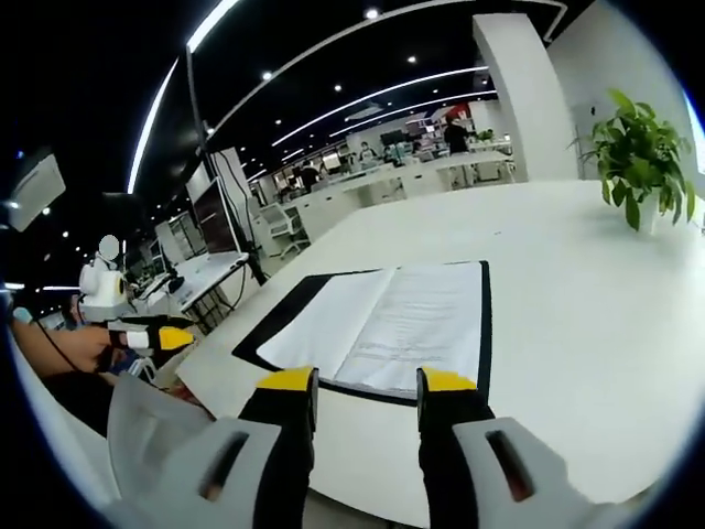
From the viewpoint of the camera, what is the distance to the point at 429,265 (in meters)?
0.487

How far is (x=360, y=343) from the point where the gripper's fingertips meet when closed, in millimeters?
221

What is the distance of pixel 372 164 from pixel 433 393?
6.067 meters

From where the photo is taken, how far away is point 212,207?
60.6cm

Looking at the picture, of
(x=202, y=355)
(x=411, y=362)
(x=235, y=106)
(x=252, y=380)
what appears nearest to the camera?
(x=411, y=362)

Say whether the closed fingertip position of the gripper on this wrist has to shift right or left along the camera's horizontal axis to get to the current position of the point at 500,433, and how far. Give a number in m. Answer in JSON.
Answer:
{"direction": "right", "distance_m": 0.040}

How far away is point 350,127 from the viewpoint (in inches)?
212.90

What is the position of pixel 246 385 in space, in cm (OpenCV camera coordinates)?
(-20.3, 20.1, 33.5)

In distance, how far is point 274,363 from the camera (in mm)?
366

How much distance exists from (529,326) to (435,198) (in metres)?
0.845

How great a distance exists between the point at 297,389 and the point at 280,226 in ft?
11.450

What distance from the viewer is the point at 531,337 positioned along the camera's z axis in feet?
0.785

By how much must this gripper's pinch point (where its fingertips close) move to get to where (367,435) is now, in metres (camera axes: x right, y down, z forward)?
(0.002, 0.122, 0.086)

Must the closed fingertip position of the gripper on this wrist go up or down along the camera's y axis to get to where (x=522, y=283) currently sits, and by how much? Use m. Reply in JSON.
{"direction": "up", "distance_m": 0.038}

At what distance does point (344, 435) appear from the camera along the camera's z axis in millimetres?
218

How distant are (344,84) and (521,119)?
3501 mm

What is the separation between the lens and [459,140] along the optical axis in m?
3.688

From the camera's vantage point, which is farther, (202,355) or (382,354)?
(202,355)

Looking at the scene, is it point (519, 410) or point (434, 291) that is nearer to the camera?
point (519, 410)

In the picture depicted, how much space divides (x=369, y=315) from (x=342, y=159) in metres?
5.915

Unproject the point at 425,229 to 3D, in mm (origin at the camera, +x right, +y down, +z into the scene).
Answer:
(197, -125, 696)

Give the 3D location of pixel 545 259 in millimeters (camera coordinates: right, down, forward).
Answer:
(364, -21, 356)

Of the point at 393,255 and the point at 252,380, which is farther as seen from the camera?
the point at 393,255

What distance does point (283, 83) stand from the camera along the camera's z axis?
282.7 cm

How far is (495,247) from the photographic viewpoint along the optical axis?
467mm

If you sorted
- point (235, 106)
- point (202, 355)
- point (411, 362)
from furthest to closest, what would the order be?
point (235, 106) > point (202, 355) > point (411, 362)

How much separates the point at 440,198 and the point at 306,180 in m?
4.614
